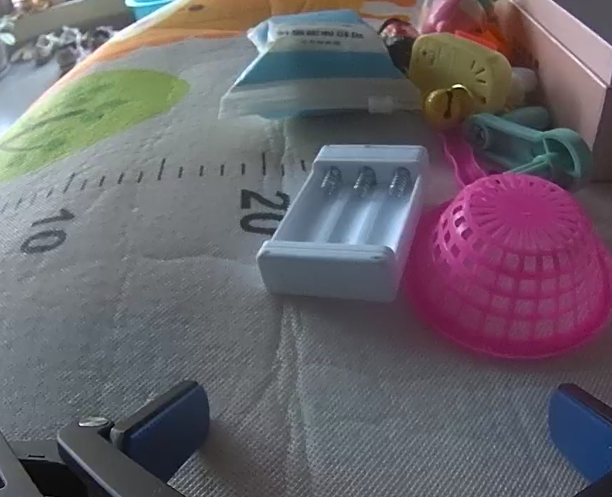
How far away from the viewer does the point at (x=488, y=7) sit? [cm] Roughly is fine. It's roughly 29cm from the lens.
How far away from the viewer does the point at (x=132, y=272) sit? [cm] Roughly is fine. It's roughly 20cm from the lens.
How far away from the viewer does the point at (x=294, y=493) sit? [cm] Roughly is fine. It's roughly 13cm from the lens.
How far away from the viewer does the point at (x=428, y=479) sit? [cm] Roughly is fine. It's roughly 13cm from the lens.
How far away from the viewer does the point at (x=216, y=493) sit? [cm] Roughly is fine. It's roughly 13cm from the lens.
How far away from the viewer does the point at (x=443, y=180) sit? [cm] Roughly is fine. It's roughly 24cm from the lens.
